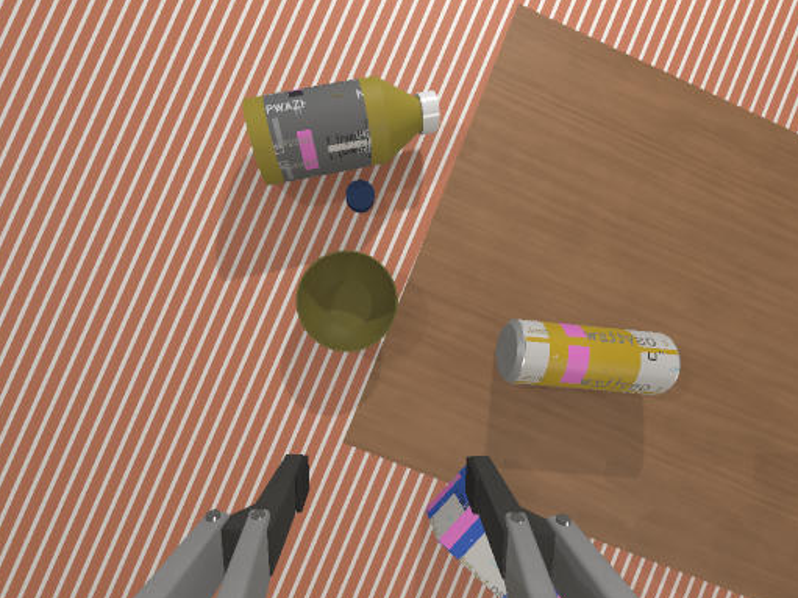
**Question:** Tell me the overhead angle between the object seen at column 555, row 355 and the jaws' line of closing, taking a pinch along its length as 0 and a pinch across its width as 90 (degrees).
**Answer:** around 5°

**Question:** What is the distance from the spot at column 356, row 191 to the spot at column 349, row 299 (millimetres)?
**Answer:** around 92 millimetres

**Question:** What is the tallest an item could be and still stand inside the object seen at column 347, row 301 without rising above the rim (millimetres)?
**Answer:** around 28 millimetres

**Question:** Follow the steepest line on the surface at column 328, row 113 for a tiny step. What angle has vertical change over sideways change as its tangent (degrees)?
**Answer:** around 6°

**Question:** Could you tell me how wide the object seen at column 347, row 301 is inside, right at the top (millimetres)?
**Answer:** around 78 millimetres

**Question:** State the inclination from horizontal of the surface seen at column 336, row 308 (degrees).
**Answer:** around 0°

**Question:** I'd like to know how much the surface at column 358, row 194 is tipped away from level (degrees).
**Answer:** around 0°

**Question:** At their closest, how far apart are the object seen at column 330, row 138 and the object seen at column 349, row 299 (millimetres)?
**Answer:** around 64 millimetres

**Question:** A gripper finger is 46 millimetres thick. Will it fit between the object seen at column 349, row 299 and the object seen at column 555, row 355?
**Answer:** yes

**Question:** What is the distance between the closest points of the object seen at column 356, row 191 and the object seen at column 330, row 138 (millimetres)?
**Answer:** around 9 millimetres

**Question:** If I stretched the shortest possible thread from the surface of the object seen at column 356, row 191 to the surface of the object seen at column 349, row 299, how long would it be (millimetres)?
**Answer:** around 44 millimetres

